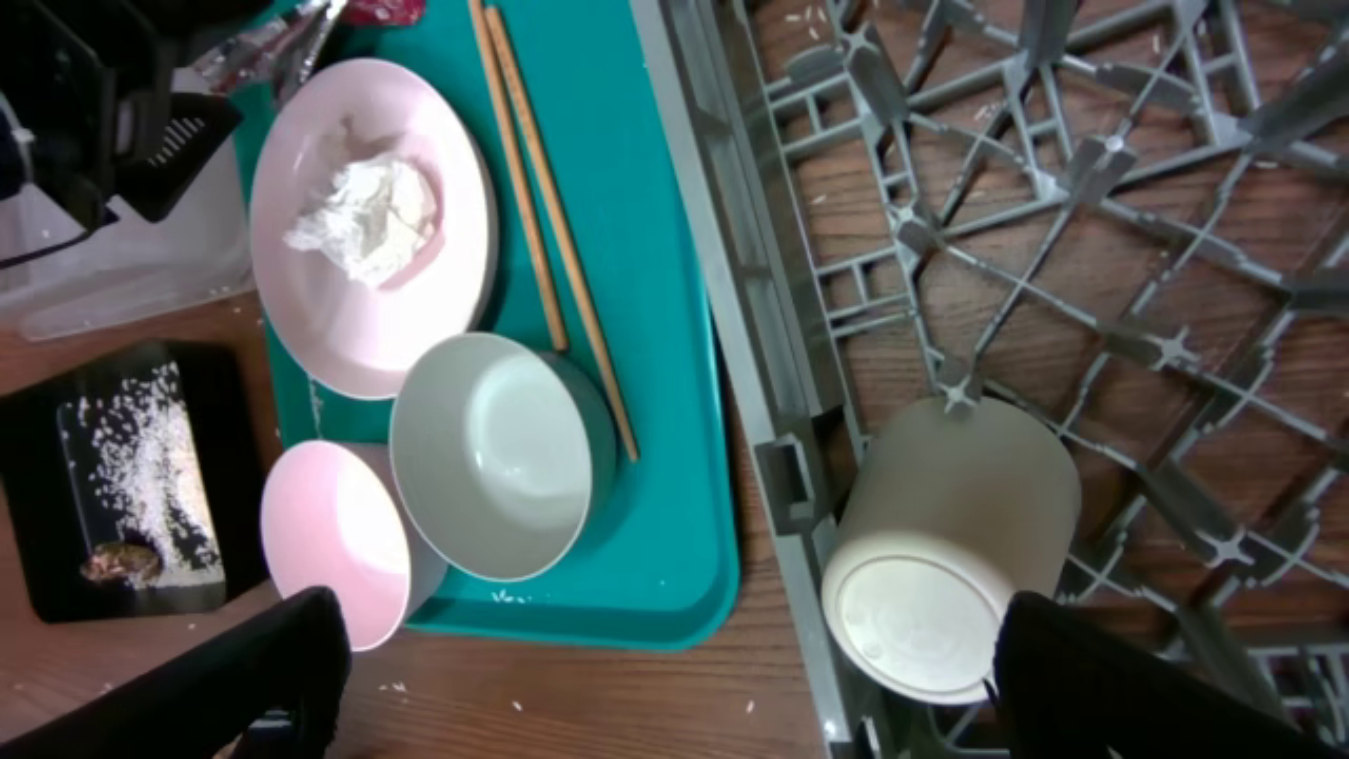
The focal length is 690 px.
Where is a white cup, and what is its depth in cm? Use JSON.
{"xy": [958, 526], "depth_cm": 18.2}
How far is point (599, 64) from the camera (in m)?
0.331
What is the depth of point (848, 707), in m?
0.209
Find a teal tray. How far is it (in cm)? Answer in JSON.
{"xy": [639, 589], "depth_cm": 35.1}
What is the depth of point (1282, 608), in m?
0.237
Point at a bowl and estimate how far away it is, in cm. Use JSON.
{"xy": [359, 329], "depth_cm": 40.8}
